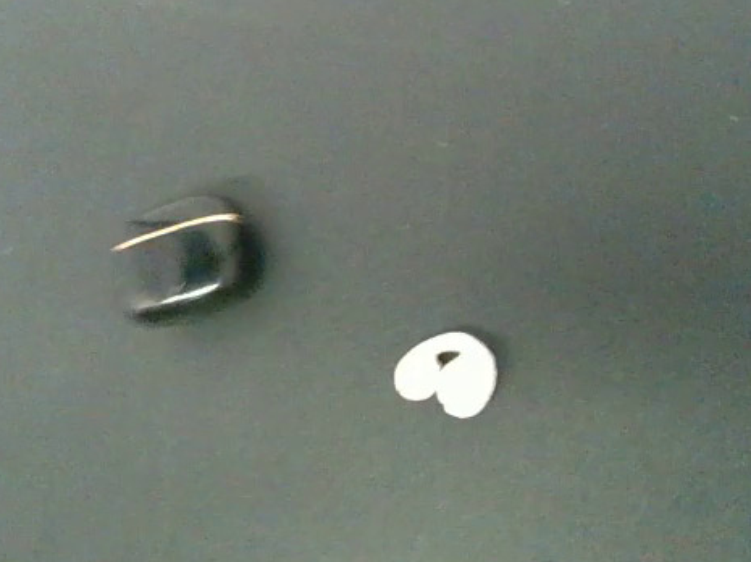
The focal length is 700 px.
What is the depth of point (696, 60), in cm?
21.4
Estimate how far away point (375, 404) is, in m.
0.219
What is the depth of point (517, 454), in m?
0.198
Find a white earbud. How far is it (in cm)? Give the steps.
Position in the image: (448, 373)
Edges: (405, 354), (494, 387)
Size in the image = sqrt((494 - 405)**2 + (387 - 354)**2) = 95 px
True size ~ 2.9 cm
Depth = focal length * true size / size in the image = 700 * 2.9 / 95 = 21.4 cm
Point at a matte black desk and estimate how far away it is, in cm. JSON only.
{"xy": [722, 71], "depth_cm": 20.9}
